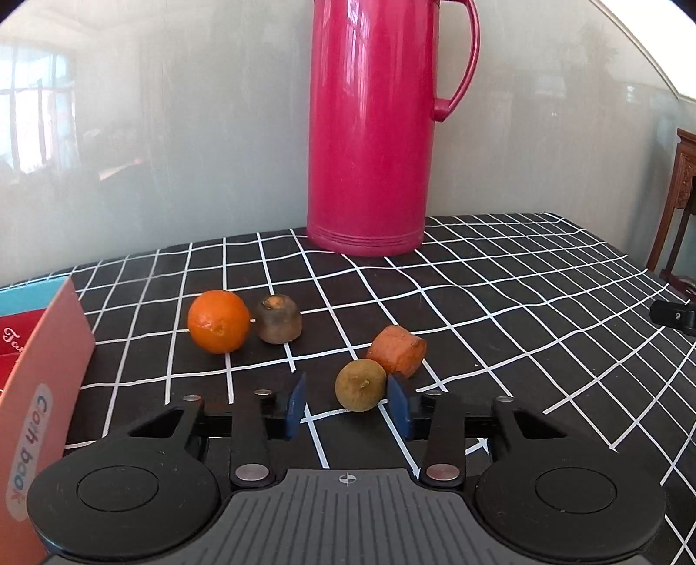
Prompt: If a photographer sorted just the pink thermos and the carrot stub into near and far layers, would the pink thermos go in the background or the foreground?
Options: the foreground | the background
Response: the background

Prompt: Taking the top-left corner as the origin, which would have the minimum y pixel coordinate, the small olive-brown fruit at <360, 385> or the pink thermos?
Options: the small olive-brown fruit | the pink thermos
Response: the pink thermos

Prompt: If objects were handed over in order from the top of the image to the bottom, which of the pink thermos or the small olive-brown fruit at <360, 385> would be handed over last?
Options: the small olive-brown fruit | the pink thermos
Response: the small olive-brown fruit

